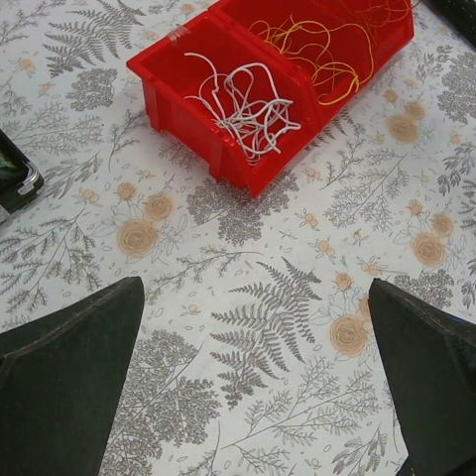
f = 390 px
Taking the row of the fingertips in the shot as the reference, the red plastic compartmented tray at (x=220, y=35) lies above it.
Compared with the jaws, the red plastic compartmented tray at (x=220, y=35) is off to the left.
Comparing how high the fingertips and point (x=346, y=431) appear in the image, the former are higher.
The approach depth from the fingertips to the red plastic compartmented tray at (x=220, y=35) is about 0.368 m.
